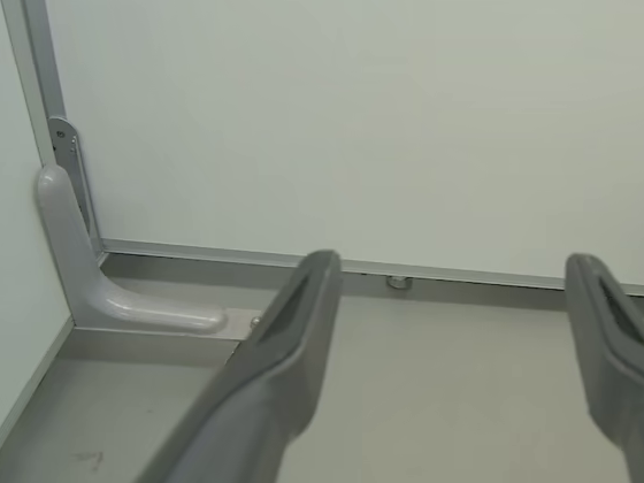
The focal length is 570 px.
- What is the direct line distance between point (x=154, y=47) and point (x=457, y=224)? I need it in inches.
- It's about 15.4 inches.
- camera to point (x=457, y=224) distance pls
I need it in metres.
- 0.700 metres or so.
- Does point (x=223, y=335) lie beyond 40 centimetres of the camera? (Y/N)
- Y
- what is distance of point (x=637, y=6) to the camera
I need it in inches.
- About 20.7 inches.
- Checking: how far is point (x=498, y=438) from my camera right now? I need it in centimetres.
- Looks like 62.3 centimetres.
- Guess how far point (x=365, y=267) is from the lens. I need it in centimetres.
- I'd say 75.3 centimetres.
